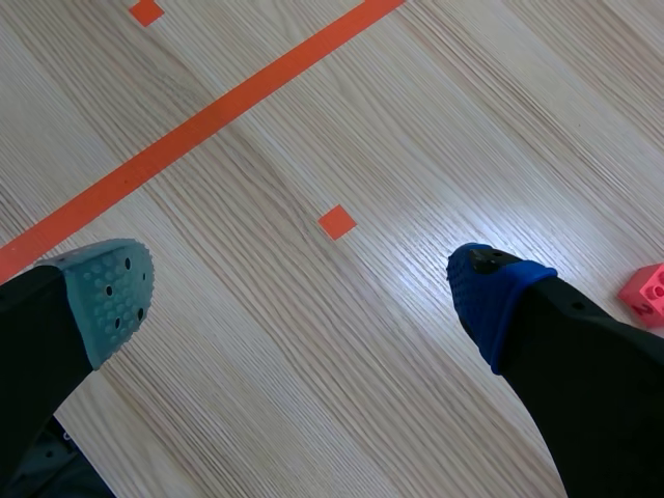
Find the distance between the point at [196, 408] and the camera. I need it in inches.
Looks like 9.5 inches.
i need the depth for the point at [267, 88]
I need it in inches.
About 11.7 inches from the camera.
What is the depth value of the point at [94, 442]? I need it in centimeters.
It's roughly 22.9 centimeters from the lens.
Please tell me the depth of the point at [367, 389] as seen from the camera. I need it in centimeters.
The point at [367, 389] sits about 25.7 centimeters away.
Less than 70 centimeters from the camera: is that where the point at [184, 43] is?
Yes
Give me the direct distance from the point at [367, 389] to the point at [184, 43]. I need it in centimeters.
Approximately 27.9 centimeters.
